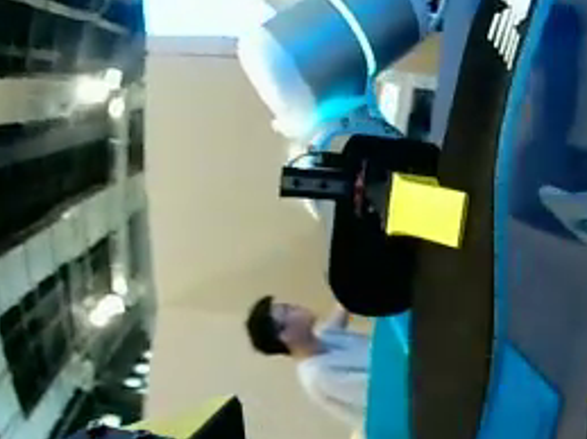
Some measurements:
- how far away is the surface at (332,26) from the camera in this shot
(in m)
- Maybe 0.392m.
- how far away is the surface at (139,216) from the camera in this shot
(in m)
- Maybe 6.174m.
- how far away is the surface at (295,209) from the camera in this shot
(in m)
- Maybe 2.582m.
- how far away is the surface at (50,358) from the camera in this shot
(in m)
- Maybe 5.093m.
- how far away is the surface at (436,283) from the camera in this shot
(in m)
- Maybe 0.197m.
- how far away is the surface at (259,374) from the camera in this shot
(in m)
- Maybe 2.672m.
